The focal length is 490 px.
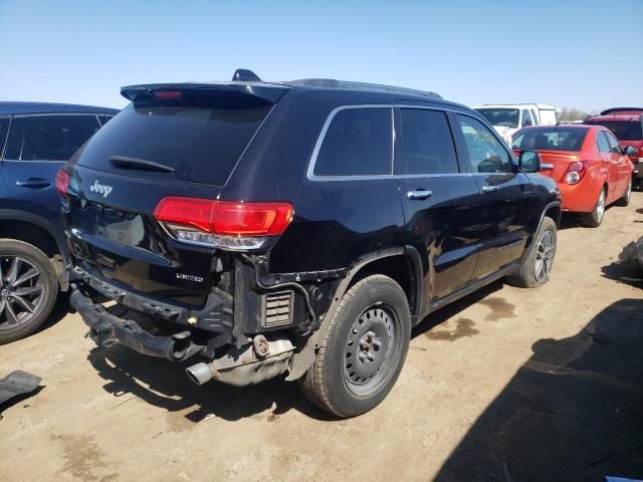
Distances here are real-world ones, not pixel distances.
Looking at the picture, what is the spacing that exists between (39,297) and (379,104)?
318 centimetres

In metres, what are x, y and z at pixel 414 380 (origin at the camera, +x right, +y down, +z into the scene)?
(0.67, 1.00, 3.49)

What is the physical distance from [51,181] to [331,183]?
2.75 meters

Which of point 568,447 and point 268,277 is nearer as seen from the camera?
point 268,277

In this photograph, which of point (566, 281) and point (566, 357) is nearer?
point (566, 357)

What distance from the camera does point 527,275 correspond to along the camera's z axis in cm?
520

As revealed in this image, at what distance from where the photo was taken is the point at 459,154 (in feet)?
12.4

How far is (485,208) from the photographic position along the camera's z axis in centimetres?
393

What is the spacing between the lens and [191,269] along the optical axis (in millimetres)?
2309

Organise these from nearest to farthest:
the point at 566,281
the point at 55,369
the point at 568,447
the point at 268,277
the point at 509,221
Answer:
1. the point at 268,277
2. the point at 568,447
3. the point at 55,369
4. the point at 509,221
5. the point at 566,281

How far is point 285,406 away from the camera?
317cm

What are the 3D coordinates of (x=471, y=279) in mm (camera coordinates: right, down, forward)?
(1253, 323, 4062)

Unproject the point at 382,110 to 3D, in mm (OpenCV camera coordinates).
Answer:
(390, -834, 3121)

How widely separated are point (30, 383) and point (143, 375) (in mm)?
707

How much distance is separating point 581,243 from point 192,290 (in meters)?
6.72

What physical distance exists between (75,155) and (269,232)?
5.73ft

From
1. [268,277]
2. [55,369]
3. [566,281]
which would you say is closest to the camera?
[268,277]

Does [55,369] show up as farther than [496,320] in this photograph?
No

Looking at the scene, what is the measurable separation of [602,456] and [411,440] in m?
1.03

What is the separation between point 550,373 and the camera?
3572 millimetres

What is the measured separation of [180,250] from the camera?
2316 mm

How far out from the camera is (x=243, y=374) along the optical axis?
7.99 ft

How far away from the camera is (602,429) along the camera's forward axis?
2908mm
